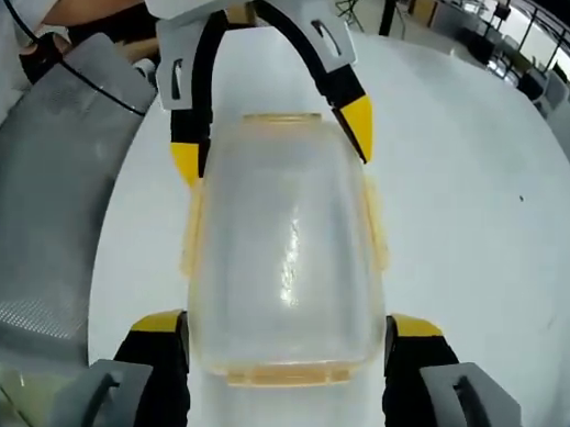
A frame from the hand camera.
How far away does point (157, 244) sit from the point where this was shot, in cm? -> ~19.9 centimetres
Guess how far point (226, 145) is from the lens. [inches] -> ~7.6 inches
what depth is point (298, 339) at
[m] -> ~0.125 metres
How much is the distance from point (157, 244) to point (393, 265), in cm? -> ~22.1 centimetres
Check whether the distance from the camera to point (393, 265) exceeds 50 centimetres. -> no
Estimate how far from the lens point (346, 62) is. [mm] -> ~108 millimetres
